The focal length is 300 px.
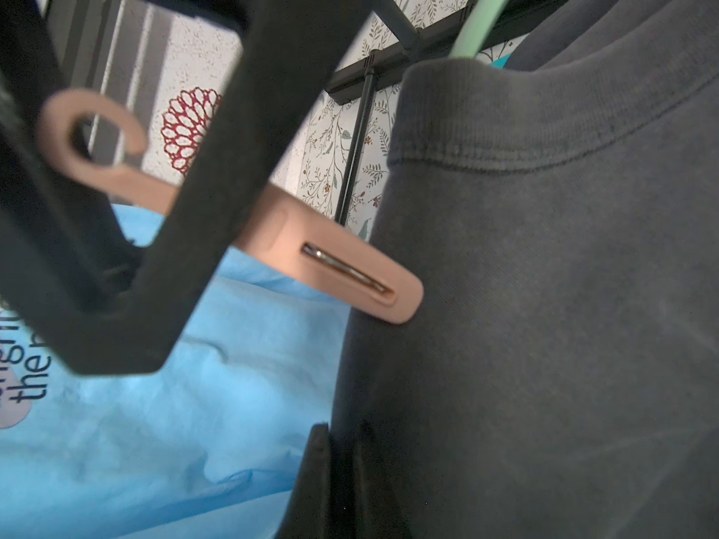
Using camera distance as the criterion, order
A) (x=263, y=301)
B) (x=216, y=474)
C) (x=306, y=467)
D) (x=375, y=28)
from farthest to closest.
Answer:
(x=375, y=28), (x=263, y=301), (x=216, y=474), (x=306, y=467)

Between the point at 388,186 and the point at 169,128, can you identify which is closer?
the point at 388,186

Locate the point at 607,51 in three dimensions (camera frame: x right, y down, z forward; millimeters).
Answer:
(68, -56, 85)

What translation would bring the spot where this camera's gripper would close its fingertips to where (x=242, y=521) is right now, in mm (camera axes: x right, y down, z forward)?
(-69, 98, 91)

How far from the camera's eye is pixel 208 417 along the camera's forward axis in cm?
23.9

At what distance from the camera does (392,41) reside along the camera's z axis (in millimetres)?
472

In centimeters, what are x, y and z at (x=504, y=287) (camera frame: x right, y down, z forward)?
(4.0, 0.5, 8.4)

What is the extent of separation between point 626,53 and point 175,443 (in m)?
0.303

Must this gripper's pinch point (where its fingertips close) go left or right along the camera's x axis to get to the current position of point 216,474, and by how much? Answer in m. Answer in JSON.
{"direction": "left", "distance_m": 0.103}

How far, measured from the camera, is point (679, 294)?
8.5 cm

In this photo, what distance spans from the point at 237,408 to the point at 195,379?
0.135 feet

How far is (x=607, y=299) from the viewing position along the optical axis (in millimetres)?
86

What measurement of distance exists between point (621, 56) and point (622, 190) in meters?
0.033

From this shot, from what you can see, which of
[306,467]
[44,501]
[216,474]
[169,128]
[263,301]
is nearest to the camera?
[306,467]

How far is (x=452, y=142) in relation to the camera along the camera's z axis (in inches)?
3.13

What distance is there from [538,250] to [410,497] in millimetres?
75

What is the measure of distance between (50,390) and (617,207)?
1.003ft

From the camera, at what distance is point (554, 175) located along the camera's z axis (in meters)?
0.084

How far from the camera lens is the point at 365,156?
0.478 m

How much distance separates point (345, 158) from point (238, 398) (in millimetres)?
392

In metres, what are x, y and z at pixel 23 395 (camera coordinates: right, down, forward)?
(-0.210, 0.074, 0.180)

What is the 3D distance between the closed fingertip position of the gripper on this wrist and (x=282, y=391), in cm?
19.2

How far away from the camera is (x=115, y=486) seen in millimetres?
181

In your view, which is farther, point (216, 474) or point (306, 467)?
point (216, 474)

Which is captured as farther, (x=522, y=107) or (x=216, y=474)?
(x=216, y=474)

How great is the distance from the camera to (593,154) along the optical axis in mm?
84

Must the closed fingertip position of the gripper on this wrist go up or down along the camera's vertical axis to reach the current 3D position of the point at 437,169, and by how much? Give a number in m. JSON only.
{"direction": "up", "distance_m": 0.075}
